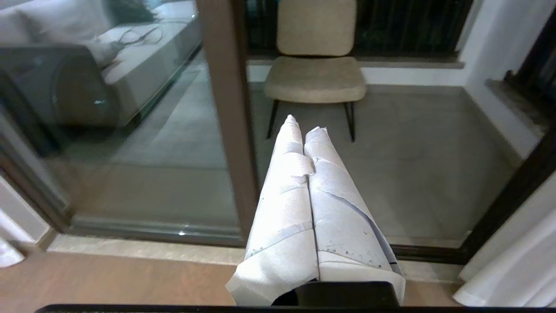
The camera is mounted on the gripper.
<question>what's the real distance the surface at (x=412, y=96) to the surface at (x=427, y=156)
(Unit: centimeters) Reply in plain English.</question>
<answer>The real-world distance between the surface at (x=412, y=96) and the surface at (x=427, y=156) is approximately 64.5 centimeters.</answer>
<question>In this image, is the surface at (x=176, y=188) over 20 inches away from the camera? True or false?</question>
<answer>true</answer>
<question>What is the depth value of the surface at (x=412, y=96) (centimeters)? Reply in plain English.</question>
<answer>The range from the camera to the surface at (x=412, y=96) is 214.9 centimeters.</answer>
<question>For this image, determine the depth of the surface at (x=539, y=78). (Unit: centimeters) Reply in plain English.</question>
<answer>From where the picture was taken, the surface at (x=539, y=78) is about 142.0 centimeters away.</answer>
